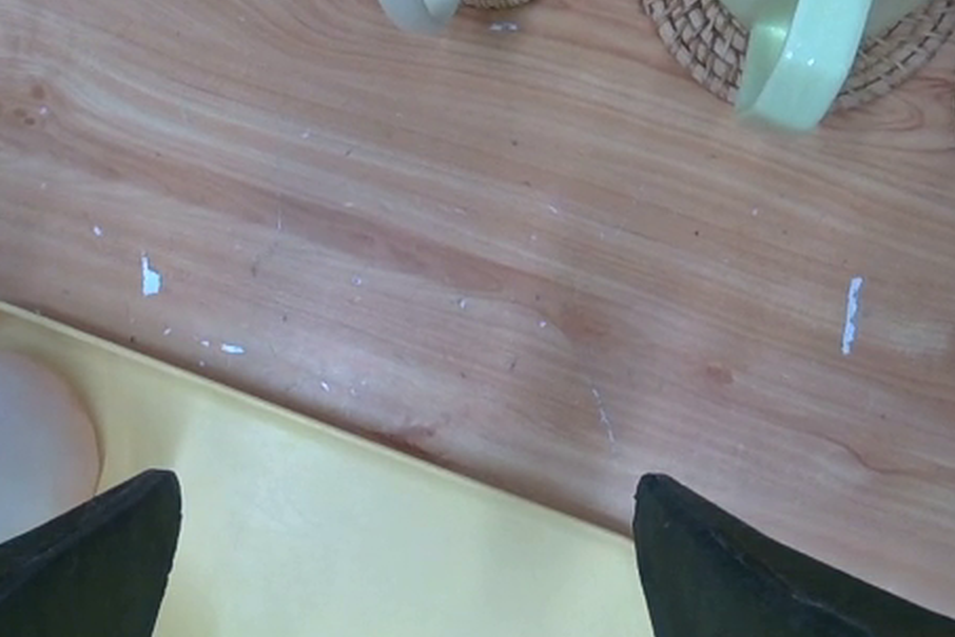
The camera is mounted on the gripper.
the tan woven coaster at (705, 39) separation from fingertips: 209 millimetres
